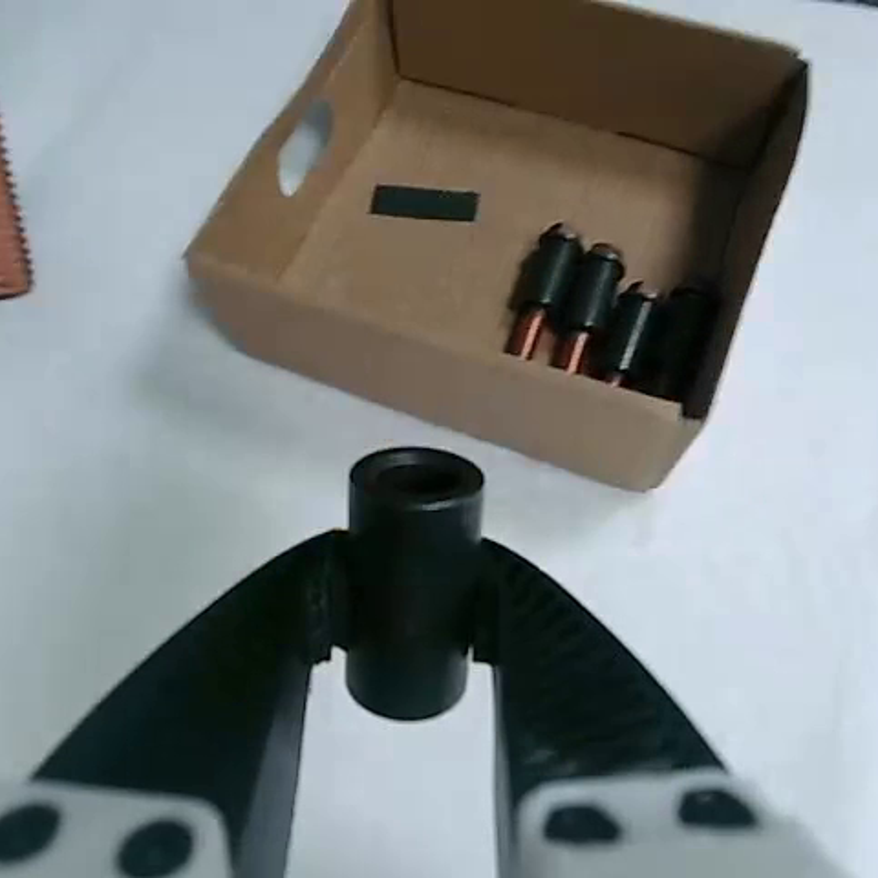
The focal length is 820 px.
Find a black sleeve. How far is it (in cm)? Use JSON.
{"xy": [414, 531], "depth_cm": 12.4}
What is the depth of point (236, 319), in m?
0.33
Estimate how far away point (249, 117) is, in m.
0.41
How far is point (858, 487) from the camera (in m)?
0.31
